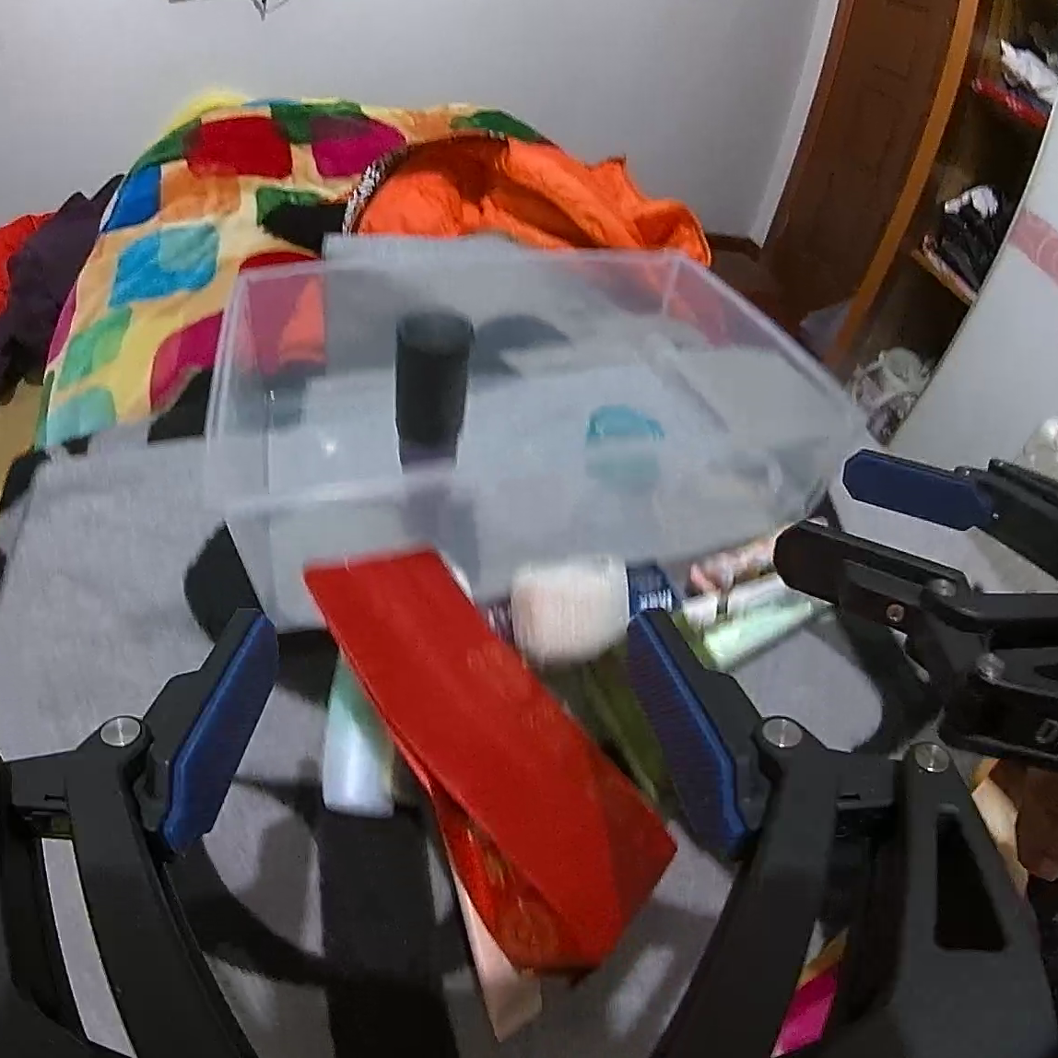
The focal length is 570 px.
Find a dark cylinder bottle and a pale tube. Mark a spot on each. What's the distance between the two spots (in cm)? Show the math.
Dark cylinder bottle: pixel (432, 378), depth ≈ 18.6 cm
Pale tube: pixel (352, 751), depth ≈ 15.2 cm
Difference across the image ≈ 11.6 cm
Depth difference = 18.6 - 15.2 = 3.4 cm
Straight-line distance = sqrt(difference across the image^2 + depth difference^2) = sqrt(11.6^2 + 3.4^2) = 12.1 cm
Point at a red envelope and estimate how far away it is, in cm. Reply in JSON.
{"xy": [481, 723], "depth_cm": 13.0}
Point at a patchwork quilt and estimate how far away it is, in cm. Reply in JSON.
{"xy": [195, 244], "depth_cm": 56.9}
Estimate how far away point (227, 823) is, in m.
0.141
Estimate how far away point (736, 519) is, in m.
0.224
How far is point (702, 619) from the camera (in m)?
0.194
